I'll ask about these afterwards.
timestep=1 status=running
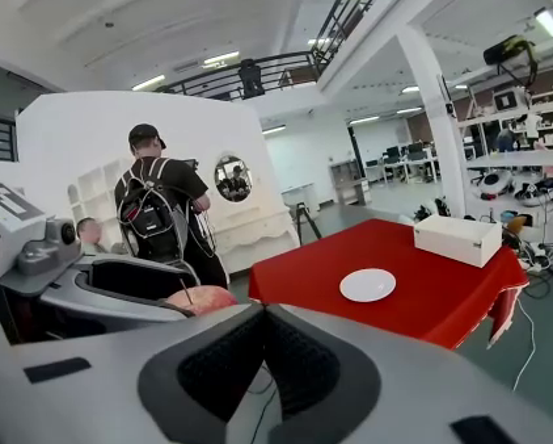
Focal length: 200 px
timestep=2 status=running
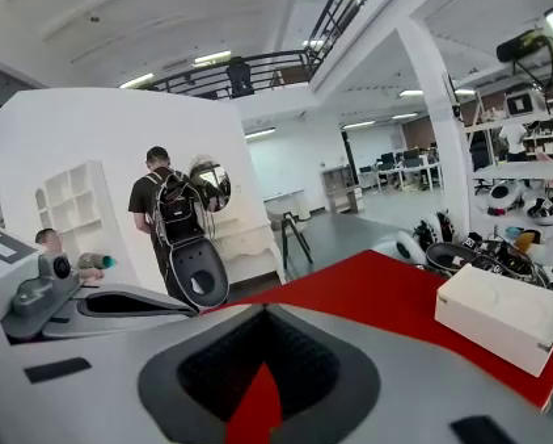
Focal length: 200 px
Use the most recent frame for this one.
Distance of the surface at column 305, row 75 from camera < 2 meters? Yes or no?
No
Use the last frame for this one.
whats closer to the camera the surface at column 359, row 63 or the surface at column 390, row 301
The surface at column 390, row 301
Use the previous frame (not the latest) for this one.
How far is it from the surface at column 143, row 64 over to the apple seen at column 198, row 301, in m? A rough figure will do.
8.1 meters
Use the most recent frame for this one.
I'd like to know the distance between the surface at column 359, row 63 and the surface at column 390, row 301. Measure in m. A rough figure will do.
3.0 meters
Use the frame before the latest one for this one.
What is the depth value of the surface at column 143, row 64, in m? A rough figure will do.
4.6 meters
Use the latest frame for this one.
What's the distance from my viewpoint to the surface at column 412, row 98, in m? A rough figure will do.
4.5 meters
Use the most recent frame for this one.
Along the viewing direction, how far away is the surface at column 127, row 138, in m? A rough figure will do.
1.8 meters
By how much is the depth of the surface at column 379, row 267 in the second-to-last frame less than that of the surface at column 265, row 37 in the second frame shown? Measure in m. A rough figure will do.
4.4 meters
